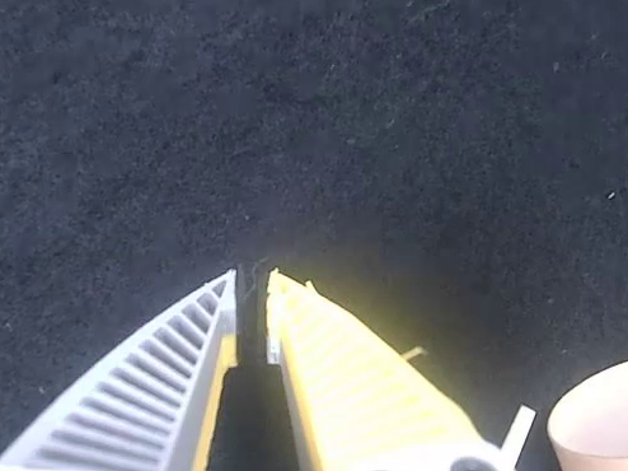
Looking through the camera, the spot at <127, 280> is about 145 millimeters away.
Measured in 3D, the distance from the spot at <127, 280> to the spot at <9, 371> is 33 millimeters.
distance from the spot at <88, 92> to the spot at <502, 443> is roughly 152 millimeters
